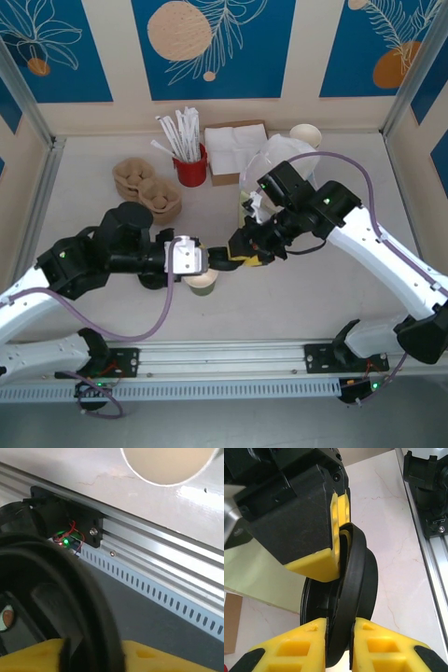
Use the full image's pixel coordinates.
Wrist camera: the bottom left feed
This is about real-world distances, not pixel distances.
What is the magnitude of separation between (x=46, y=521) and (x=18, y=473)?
0.19m

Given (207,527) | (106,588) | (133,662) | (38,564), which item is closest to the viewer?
(133,662)

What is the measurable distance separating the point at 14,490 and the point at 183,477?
48.9cm

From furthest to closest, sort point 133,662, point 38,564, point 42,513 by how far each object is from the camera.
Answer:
point 42,513, point 38,564, point 133,662

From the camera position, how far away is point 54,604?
4.16 inches

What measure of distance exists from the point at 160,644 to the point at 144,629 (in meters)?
0.04

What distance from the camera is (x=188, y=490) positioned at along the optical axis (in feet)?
1.07

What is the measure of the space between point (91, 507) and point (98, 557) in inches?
3.85

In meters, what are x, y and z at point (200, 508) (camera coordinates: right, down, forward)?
(0.105, -0.062, 0.325)

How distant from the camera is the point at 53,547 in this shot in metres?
0.09

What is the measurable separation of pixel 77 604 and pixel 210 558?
11.87 inches

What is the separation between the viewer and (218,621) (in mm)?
381

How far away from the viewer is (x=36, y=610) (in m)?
0.11

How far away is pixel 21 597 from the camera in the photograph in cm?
11.5

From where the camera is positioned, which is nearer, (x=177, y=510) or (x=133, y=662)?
(x=133, y=662)

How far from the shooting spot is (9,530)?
0.41 m

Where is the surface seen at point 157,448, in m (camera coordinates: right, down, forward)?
(0.043, -0.105, 0.251)

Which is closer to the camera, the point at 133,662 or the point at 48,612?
the point at 133,662

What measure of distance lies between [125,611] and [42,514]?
0.785 feet

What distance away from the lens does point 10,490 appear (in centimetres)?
61.6

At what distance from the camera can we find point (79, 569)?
84 millimetres

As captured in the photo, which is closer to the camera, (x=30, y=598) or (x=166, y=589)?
(x=30, y=598)

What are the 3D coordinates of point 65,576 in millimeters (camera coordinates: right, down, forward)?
(-15, 5, 83)
